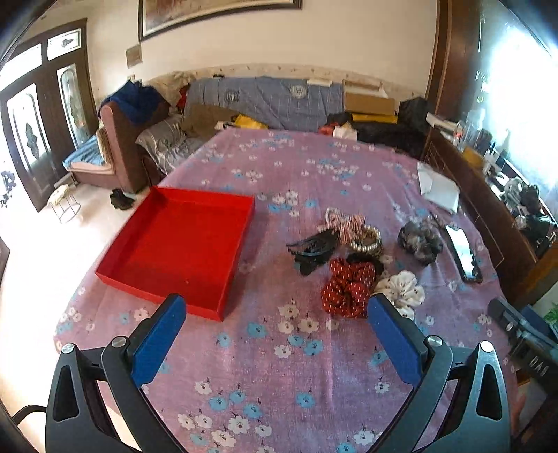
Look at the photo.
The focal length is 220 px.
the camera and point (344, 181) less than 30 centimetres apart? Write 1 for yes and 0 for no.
0

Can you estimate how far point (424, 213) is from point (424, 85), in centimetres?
164.9 centimetres

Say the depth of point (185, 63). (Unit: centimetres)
156.7 centimetres

